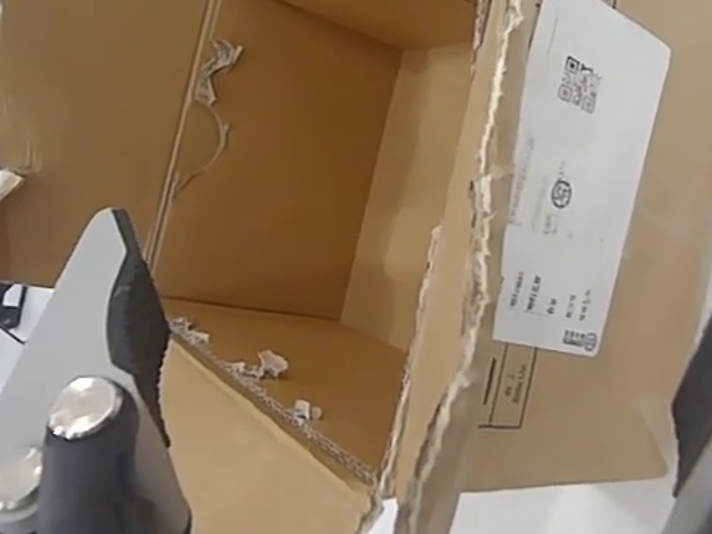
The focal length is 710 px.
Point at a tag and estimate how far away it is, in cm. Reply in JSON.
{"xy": [597, 68], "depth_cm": 25.7}
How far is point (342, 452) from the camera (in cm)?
25.6
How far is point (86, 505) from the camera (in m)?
0.07
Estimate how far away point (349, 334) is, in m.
0.49
